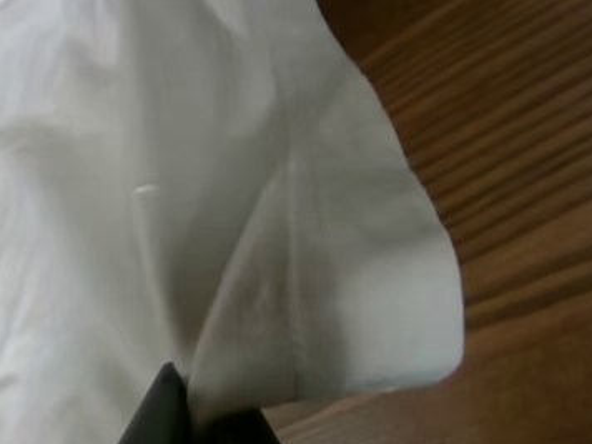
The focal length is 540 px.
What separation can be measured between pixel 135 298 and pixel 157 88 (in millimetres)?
121

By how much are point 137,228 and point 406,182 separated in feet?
0.482

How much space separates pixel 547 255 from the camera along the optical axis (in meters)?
0.261

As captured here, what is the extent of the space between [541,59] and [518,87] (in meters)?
0.014

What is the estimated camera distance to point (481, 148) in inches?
10.15

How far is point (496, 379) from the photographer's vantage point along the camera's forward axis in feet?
0.908

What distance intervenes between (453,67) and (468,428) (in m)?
0.173

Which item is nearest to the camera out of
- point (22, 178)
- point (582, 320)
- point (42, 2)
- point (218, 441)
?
point (218, 441)

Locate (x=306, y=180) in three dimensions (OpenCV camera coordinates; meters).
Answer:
(0.004, -0.021, 0.270)

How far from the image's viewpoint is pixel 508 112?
0.253 metres

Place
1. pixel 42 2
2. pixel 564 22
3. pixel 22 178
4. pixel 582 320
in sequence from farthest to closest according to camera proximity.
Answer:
pixel 22 178 > pixel 42 2 > pixel 582 320 > pixel 564 22

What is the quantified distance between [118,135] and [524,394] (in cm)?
24.2

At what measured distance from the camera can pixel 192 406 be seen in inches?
3.02

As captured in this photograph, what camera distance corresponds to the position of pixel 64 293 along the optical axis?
0.315 m

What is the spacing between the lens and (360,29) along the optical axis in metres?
0.259

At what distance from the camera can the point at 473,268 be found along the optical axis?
269mm

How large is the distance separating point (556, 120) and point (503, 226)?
51mm

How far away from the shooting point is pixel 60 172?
0.997ft

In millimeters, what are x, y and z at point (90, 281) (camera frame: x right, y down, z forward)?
(-123, 36, 310)

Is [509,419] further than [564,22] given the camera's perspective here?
Yes

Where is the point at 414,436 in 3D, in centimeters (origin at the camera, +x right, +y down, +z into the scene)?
(5.8, 10.8, 29.2)

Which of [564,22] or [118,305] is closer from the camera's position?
[564,22]

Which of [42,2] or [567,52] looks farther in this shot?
[42,2]
